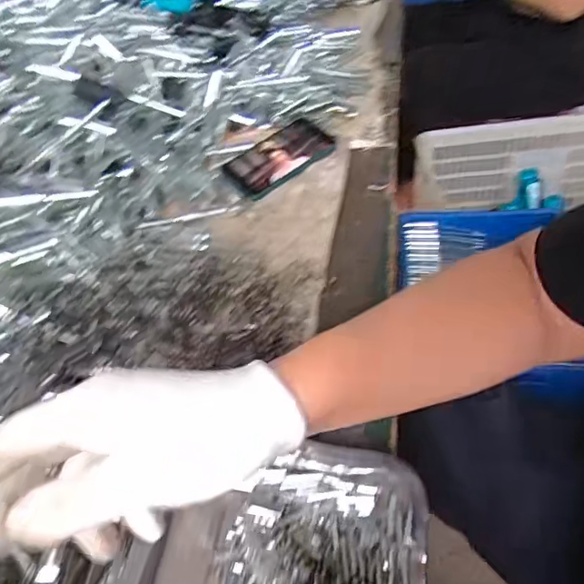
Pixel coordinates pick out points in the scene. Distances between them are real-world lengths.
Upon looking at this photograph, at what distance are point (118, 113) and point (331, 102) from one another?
324 millimetres

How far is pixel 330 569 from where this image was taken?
13.11 inches

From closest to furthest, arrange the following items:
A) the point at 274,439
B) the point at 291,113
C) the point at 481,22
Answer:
the point at 274,439 → the point at 291,113 → the point at 481,22

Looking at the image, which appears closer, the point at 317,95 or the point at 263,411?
the point at 263,411

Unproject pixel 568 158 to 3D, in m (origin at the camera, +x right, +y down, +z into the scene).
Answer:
(0.667, -0.327, 1.296)

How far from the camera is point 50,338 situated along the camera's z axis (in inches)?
18.44

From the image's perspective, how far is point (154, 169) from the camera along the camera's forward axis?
67.4 cm

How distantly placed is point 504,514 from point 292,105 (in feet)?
1.978

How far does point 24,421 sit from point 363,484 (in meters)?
0.238

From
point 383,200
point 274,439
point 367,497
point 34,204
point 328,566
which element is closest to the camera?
point 274,439

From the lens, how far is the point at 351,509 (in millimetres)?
361

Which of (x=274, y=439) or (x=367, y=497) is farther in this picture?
(x=367, y=497)

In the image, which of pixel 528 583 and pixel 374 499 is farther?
pixel 528 583

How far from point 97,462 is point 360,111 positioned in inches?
28.04

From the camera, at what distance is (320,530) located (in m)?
0.352

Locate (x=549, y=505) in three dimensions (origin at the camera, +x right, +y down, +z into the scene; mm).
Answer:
(238, 198, 502)

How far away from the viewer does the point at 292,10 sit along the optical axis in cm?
116.1

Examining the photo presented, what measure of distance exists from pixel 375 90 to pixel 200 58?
33.3 centimetres

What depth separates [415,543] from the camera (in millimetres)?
337

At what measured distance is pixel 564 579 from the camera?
488mm

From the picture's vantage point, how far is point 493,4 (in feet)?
3.811

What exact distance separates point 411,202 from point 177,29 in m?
0.718

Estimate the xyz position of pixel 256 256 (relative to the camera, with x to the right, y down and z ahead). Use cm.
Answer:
(-4.1, -4.0, 57.3)
